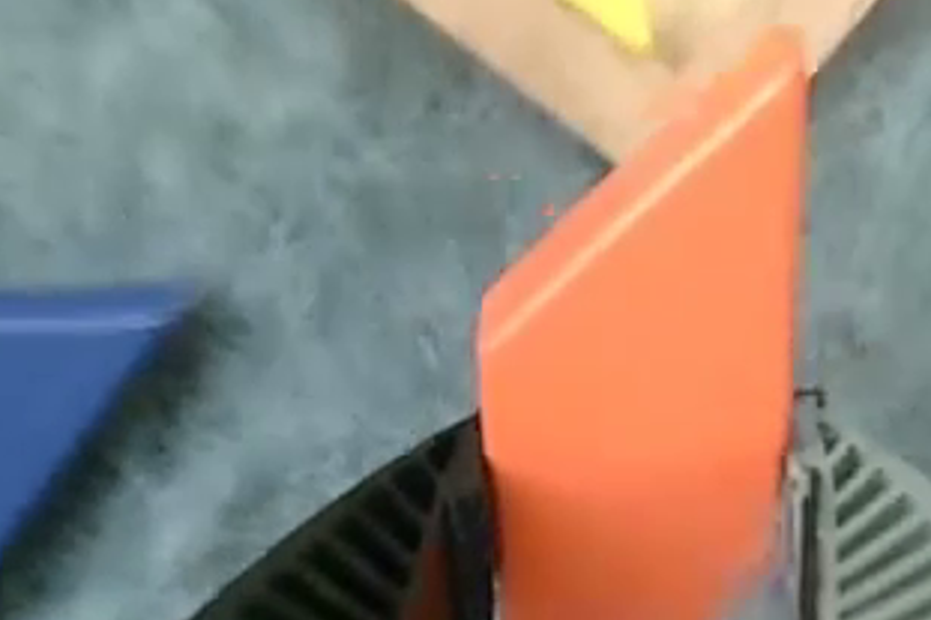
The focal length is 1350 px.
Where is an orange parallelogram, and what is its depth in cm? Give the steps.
Pixel: (639, 336)
Opposite edges: (480, 387), (790, 404)
Size in the image = √((790 − 480)² + (404 − 387)²) = 310 px
True size ≈ 2.8 cm
Distance = focal length × true size / size in the image = 1350 × 2.8 / 310 = 12.2 cm
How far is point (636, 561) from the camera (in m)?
0.130
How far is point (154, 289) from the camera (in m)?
0.149
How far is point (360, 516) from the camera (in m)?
0.109
